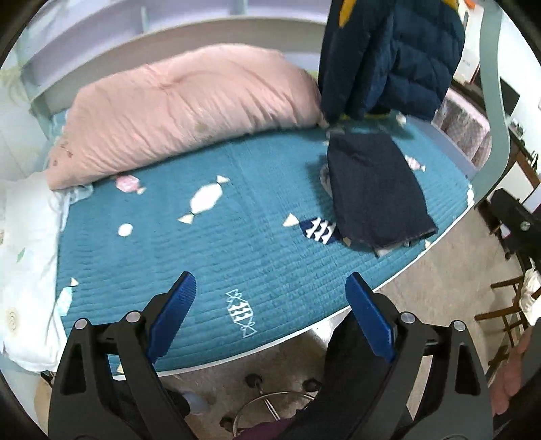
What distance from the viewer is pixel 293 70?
21.44 inches

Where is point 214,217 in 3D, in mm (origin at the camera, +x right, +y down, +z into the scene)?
(-144, -5, 488)

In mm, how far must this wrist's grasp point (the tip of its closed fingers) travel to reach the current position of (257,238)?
334

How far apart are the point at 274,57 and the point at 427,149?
74.3cm

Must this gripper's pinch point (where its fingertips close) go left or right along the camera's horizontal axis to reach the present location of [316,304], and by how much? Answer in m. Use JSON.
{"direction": "right", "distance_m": 0.088}

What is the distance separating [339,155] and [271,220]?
234 mm

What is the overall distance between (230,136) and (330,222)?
379 millimetres

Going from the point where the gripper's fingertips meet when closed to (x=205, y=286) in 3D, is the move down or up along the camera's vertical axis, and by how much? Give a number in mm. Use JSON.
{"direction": "down", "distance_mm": 104}

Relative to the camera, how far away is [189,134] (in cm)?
50.5

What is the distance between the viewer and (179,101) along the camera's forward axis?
456 millimetres

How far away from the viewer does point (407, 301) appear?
0.80 meters

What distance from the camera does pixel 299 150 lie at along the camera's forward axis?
0.62 m

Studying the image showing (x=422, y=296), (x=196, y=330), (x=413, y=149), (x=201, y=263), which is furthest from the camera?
(x=422, y=296)

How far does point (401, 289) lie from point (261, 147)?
89.8 centimetres

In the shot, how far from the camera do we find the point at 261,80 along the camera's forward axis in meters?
0.50

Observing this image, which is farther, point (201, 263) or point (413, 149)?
point (413, 149)

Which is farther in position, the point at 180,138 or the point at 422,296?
the point at 422,296

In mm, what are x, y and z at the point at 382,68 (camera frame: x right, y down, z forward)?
(290, -403, 387)

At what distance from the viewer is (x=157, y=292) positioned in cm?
37.7

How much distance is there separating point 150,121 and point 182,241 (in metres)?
0.34

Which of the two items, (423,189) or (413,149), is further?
(413,149)

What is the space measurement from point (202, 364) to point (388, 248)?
487 millimetres

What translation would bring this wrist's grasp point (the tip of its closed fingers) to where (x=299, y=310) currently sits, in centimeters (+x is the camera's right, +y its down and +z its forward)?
(5.1, 14.7, 25.2)

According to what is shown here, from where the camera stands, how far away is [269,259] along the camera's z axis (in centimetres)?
43.7

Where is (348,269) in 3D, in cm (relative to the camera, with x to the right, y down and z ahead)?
(16.7, 11.2, 43.2)

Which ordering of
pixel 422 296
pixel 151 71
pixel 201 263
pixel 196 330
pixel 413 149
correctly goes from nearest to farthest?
pixel 196 330, pixel 201 263, pixel 151 71, pixel 413 149, pixel 422 296

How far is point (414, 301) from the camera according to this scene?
0.80m
